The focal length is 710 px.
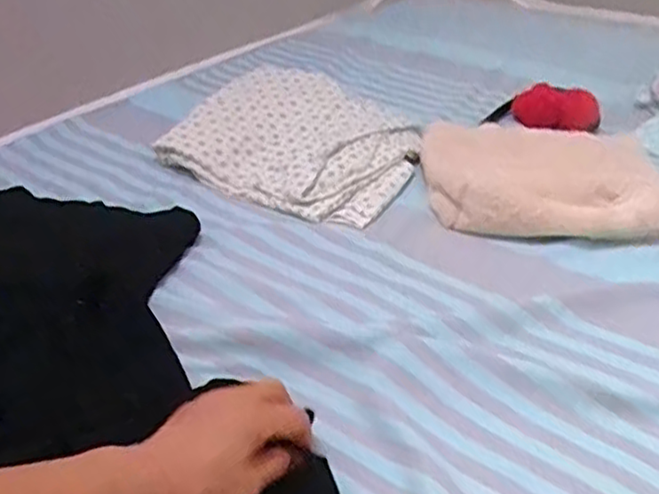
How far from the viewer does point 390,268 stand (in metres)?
0.746

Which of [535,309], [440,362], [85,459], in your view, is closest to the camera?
[85,459]

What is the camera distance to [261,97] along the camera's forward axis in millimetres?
1022

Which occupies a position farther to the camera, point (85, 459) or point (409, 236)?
point (409, 236)

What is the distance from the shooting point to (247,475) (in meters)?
0.445

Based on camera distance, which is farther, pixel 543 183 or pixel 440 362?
pixel 543 183

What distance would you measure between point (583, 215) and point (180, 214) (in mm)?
463

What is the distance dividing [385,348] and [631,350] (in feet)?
0.787

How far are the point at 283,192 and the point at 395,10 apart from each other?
3.016 feet

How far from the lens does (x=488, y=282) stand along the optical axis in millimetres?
744

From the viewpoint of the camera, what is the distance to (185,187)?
36.55 inches

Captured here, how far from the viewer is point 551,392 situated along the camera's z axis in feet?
2.000

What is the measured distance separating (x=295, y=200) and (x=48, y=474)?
0.521 meters

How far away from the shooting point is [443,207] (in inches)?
33.85

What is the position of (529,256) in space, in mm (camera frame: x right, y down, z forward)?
(222, 10, 781)

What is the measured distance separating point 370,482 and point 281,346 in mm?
155

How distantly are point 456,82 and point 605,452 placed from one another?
32.94 inches

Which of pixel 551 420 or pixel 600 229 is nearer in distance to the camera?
pixel 551 420

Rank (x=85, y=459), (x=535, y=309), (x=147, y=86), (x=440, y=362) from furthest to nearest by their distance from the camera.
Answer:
1. (x=147, y=86)
2. (x=535, y=309)
3. (x=440, y=362)
4. (x=85, y=459)

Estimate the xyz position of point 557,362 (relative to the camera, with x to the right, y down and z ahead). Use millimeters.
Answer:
(207, 105, 641)

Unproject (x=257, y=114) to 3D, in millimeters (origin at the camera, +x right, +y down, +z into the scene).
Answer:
(-103, -189, 1004)

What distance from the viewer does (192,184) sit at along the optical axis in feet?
3.164

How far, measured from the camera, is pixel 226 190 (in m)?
0.905
